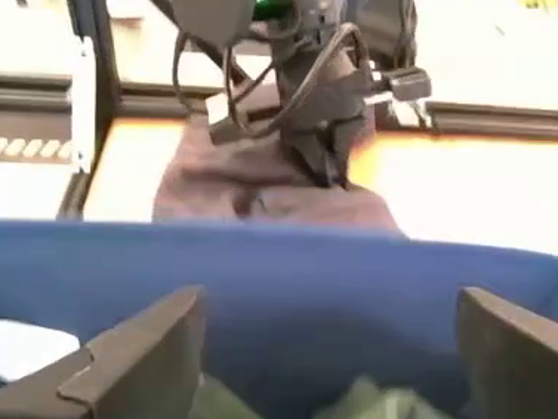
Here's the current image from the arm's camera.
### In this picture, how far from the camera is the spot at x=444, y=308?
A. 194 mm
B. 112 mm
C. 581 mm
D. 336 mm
A.

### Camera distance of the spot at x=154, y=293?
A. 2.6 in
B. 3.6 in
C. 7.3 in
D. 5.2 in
C.

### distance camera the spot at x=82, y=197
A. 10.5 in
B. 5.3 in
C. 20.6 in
C.

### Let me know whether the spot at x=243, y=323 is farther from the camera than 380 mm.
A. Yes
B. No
B.

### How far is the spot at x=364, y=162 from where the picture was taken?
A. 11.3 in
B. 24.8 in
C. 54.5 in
B.

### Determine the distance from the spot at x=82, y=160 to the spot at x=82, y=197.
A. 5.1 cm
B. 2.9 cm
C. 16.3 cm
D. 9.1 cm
A.

